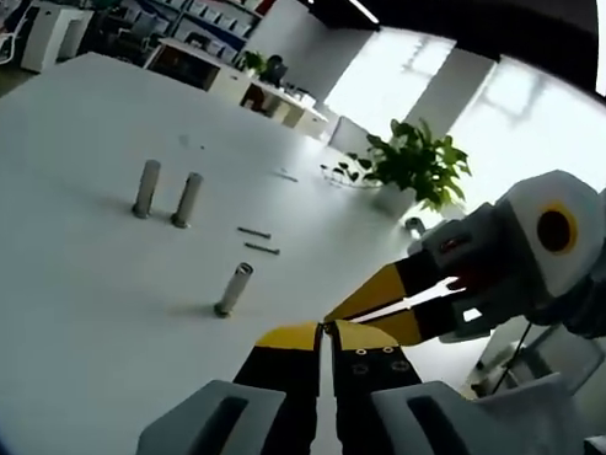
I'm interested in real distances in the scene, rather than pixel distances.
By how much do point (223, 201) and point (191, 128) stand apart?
27.8 centimetres

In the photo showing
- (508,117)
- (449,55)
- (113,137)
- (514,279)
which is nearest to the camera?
(514,279)

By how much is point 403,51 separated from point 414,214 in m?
3.449

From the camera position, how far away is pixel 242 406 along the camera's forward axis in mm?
56

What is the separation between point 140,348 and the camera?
159 mm

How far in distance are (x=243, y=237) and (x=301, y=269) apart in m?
0.091

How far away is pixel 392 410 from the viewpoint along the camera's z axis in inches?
1.97

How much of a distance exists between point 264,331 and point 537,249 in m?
0.240

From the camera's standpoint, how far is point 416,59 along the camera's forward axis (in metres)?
2.899

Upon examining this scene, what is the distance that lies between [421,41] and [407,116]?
1.493 m

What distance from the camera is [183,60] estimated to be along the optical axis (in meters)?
3.539

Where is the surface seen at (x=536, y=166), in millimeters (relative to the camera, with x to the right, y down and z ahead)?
(2200, -531, 1678)

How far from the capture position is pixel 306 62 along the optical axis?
485.6 cm

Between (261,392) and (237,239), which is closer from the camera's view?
(261,392)

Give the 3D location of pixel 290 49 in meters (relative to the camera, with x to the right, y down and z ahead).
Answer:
(-0.316, -3.639, 4.482)

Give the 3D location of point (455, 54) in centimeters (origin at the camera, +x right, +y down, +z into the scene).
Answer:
(188.2, -213.7, 231.2)

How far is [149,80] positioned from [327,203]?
0.709m

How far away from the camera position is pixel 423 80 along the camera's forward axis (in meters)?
2.780

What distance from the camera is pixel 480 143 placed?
84.93 inches

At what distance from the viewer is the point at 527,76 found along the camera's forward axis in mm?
1687

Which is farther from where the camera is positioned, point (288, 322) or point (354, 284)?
point (354, 284)

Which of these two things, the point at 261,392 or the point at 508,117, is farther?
the point at 508,117

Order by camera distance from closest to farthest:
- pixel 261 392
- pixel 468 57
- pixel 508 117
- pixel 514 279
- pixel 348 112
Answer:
1. pixel 261 392
2. pixel 514 279
3. pixel 508 117
4. pixel 468 57
5. pixel 348 112
